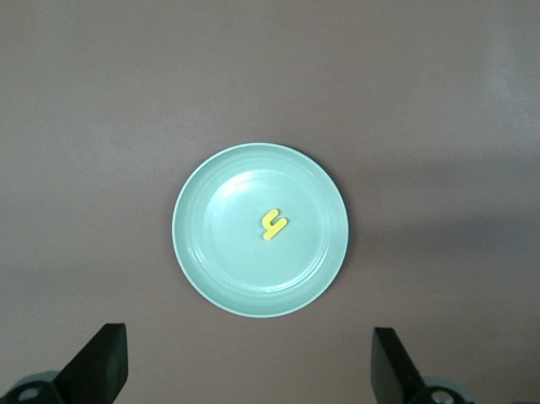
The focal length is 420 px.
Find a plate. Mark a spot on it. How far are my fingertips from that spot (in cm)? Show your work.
Where the fingertips would meet: at (250, 347), depth ≈ 16.4 cm
Plate: at (263, 233), depth ≈ 48.8 cm
Ahead = object depth - fingertip depth = 48.8 - 16.4 = 32.4 cm
Right of the fingertips ≈ -0.5 cm
Down from the fingertips ≈ -1.2 cm
Distance = sqrt(ahead^2 + right^2 + down^2) = sqrt(32.4^2 + (-0.5)^2 + (-1.2)^2) = 32.4 cm
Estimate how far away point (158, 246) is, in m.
0.504
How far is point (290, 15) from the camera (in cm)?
47.5
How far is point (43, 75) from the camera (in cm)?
49.7
